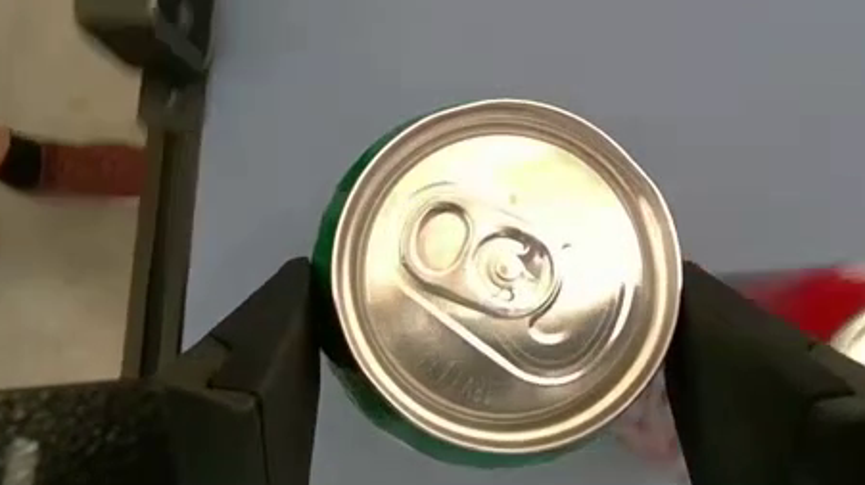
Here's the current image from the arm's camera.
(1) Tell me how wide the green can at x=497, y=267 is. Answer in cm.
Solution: Best guess: 5.3 centimeters.
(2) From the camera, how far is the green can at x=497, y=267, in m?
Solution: Maybe 0.090 meters.
